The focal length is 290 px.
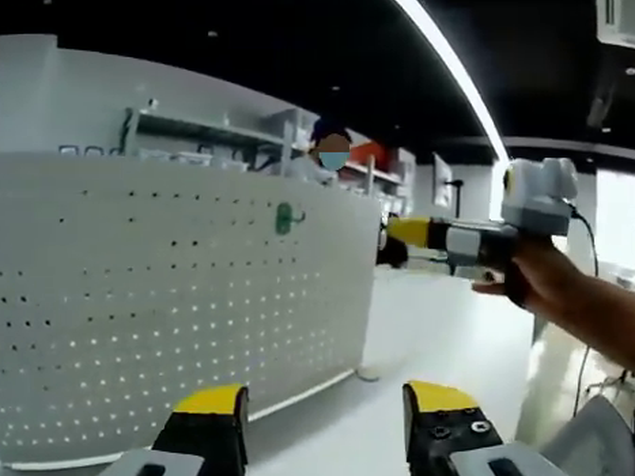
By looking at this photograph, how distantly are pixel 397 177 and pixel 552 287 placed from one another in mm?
4898

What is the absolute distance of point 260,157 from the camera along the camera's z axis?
330.7 cm

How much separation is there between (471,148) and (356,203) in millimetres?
5603

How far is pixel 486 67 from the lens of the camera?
247.8 centimetres

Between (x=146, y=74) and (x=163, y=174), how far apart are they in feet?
9.32

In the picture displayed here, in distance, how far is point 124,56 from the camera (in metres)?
1.91

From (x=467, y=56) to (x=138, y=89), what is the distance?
3.38 metres

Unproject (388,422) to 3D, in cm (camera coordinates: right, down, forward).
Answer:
(11.7, 30.5, 40.0)

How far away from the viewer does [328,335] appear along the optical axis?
496mm

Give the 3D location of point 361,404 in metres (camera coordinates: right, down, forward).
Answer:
(0.078, 0.298, 0.454)

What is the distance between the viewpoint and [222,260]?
33.7 cm

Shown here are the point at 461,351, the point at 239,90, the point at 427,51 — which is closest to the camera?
the point at 461,351

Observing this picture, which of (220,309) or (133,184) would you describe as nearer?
(133,184)

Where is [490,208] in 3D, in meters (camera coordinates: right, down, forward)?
(3.220, -0.580, 4.705)

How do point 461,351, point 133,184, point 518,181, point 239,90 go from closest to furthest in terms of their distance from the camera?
point 518,181, point 133,184, point 461,351, point 239,90

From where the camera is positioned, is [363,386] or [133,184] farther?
[363,386]

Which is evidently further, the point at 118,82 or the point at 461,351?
the point at 118,82

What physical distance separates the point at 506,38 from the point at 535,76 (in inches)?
33.40

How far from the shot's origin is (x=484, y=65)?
96.66 inches

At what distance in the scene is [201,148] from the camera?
2.74 metres

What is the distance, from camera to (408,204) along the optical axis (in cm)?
491.0

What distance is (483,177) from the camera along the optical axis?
4833mm

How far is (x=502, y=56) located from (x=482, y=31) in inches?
19.15
